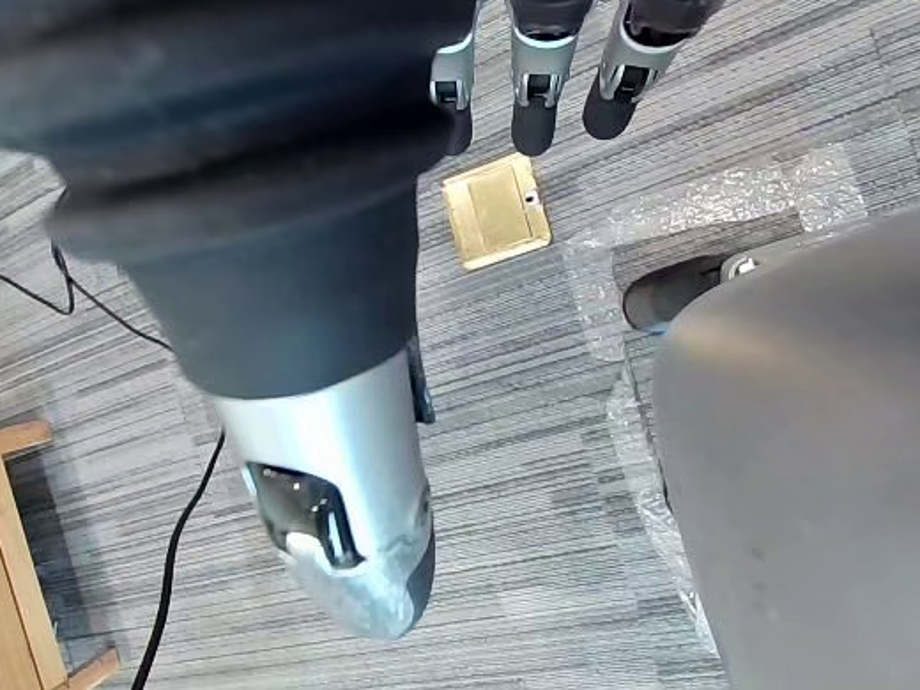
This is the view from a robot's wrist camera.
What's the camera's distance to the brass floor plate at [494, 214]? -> I'd estimate 24.1 inches.
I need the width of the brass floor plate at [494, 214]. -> Just about 4.2 inches.
